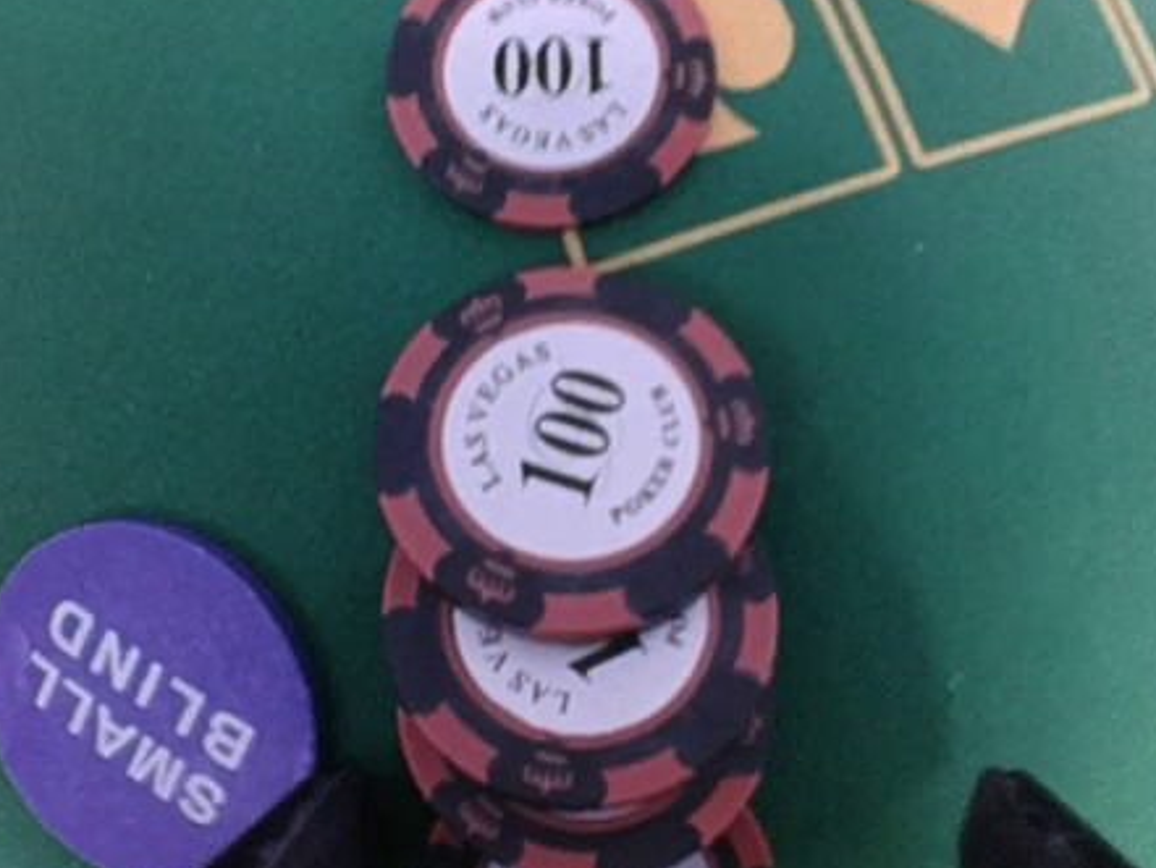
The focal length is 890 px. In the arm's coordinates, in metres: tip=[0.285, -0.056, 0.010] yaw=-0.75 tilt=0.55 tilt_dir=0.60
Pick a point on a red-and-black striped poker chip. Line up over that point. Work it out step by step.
Red-and-black striped poker chip: pixel (551, 74)
Spot straight below the gripper: (666, 823)
Gap right in the picture ≈ -0.012 m
Gap up in the picture ≈ 0.087 m
Picture right, in the arm's axes = (cos(yaw), sin(yaw)) = (cos(-0.75), sin(-0.75)) = (0.732, -0.682)
Picture up, in the arm's axes = (-sin(yaw), cos(yaw)) = (0.682, 0.732)
Move = gap right × picture right + gap up × picture up = -0.012 × (0.732, -0.682) + 0.087 × (0.682, 0.732) = (0.051, 0.072) m
New position = tip + move = (0.285, -0.056) + (0.051, 0.072) = (0.336, 0.016) m
Distance to move = √(0.051² + 0.072²) = 0.088 m
Lined up before moving (within 0.02 m)? 0.088 ≥ 0.02, so no
